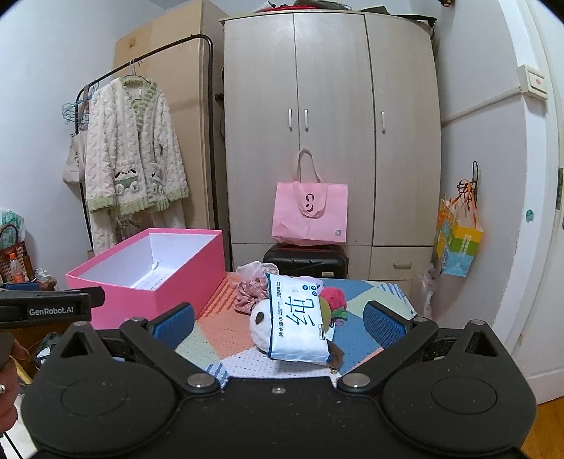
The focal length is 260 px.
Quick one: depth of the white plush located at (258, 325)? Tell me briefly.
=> Approximately 344 mm.
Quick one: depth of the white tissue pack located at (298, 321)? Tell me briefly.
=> Approximately 323 mm.
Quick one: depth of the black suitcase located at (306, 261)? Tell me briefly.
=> Approximately 1067 mm.
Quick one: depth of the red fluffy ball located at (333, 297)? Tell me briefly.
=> Approximately 415 mm.
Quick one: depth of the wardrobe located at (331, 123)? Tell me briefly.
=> Approximately 1084 mm.
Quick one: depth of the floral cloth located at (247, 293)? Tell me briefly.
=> Approximately 470 mm.
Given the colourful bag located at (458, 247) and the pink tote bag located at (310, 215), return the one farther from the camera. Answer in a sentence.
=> I think the pink tote bag.
